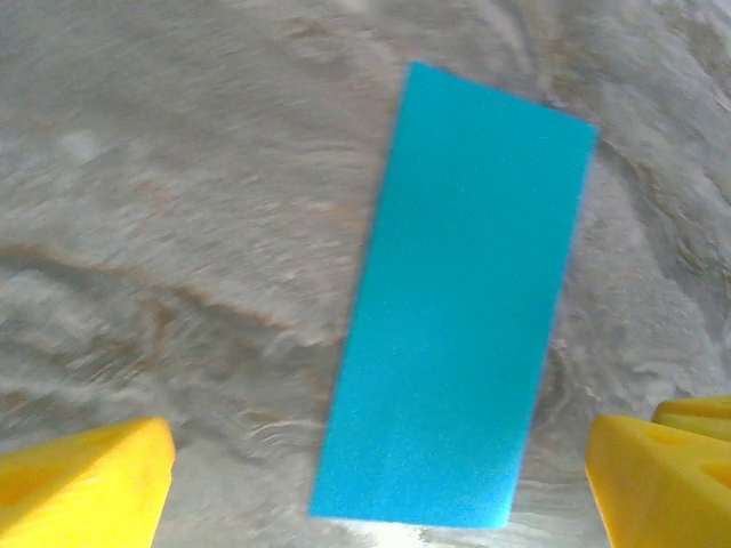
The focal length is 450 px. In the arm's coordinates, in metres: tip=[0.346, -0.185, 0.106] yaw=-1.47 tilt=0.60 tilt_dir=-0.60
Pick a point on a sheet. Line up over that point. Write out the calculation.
Sheet: at (457, 297)
Where the gripper would land: (286, 364)
Error right in the picture ≈ 0.077 m
Error up in the picture ≈ 0.024 m
Picture right, in the arm's axes = (cos(yaw), sin(yaw)) = (cos(-1.47), sin(-1.47)) = (0.101, -0.995)
Picture up, in the arm's axes = (-sin(yaw), cos(yaw)) = (0.995, 0.101)
Move = error right * picture right + error up * picture up = 0.077 * (0.101, -0.995) + 0.024 * (0.995, 0.101) = (0.032, -0.074) m
New position = tip + move = (0.346, -0.185) + (0.032, -0.074) = (0.378, -0.259) m
Distance to move = sqrt(0.032^2 + (-0.074)^2) = 0.081 m
Lined up before the move (within 0.02 m)? 0.081 >= 0.02, so no
